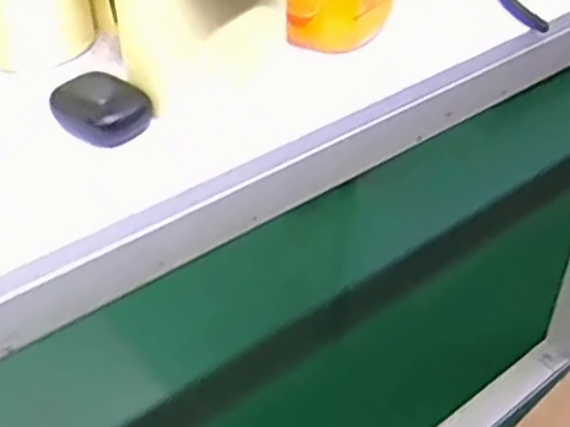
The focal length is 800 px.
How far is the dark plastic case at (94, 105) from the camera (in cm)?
49.9
